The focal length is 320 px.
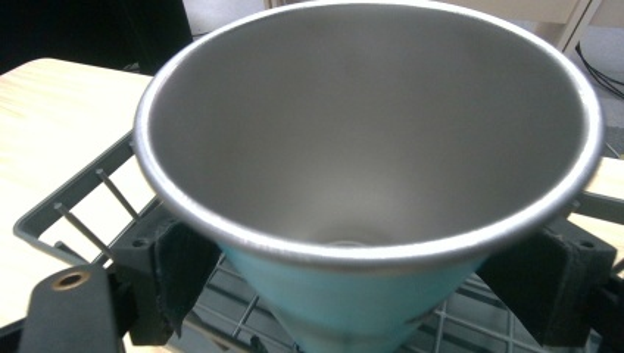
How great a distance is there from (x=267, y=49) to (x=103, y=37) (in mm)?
1242

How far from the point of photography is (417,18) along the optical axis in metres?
0.092

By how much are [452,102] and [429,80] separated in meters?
0.010

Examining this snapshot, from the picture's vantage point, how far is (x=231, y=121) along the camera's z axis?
3.71 inches

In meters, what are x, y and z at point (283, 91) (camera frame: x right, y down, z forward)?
(-0.009, -0.028, 0.106)

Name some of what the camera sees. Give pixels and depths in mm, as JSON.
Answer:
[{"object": "teal cup", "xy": [368, 147], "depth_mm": 123}]

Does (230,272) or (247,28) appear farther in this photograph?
(230,272)

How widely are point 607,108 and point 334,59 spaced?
176.7 centimetres

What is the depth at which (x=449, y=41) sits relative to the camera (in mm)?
89

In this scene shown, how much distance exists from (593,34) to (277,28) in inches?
93.16

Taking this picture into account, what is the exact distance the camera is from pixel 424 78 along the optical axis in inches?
3.91

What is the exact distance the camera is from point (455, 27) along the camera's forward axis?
0.281ft

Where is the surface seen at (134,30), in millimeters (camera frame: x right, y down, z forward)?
(-633, -523, 1137)

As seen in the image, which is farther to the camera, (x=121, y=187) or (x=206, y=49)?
(x=121, y=187)

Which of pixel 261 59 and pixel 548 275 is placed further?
pixel 261 59

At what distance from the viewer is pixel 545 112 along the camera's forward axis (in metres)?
0.065

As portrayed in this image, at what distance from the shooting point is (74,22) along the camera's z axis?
0.952m

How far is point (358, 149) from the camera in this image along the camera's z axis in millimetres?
124
